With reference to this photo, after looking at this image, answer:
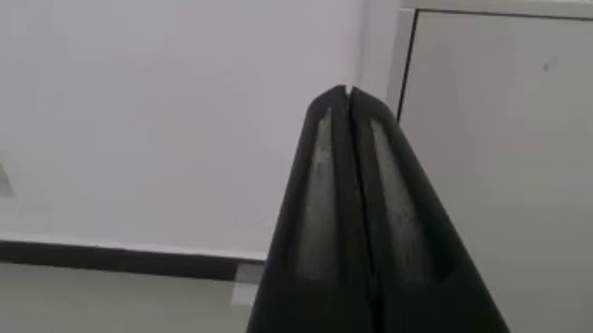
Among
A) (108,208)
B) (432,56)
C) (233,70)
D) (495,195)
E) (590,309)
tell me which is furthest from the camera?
(108,208)

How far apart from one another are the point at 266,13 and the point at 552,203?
322 mm

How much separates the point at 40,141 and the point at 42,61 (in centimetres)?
13.3

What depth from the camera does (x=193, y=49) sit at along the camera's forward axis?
1.929 ft

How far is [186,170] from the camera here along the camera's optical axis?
0.730 meters

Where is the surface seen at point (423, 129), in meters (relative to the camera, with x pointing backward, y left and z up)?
(-0.308, -0.070, 0.021)

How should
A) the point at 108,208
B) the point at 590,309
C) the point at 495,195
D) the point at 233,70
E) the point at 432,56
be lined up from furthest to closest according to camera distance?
the point at 108,208 > the point at 233,70 > the point at 590,309 > the point at 495,195 > the point at 432,56

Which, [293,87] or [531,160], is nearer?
[531,160]

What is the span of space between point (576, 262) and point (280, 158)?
1.223 ft

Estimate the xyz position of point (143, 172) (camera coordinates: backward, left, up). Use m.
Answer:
(-0.739, 0.201, -0.007)

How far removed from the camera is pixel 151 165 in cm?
72.6

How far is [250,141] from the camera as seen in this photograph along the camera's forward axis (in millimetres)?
678

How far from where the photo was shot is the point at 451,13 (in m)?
0.253

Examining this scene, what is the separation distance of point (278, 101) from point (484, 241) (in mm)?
307

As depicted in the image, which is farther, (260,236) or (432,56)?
(260,236)

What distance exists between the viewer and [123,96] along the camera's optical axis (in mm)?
641

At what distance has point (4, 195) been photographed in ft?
2.604

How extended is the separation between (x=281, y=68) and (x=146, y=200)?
1.013 ft

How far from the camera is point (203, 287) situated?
2.908ft

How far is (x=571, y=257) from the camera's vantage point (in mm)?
403

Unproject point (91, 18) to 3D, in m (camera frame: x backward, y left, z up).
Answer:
(-0.566, 0.210, 0.152)

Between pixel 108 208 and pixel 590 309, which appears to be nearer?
pixel 590 309

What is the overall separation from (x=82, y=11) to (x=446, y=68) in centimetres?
42.2
